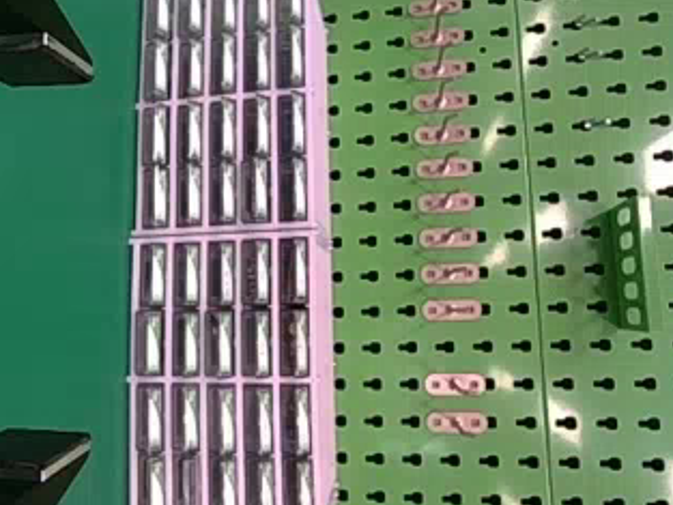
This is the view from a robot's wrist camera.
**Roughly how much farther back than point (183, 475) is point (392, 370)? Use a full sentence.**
The front-to-back separation from point (183, 475) back to point (392, 370) is 13.5 cm.

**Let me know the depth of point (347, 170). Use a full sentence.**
From the viewpoint of this photo, point (347, 170) is 68.3 cm away.

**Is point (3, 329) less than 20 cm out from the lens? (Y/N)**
N

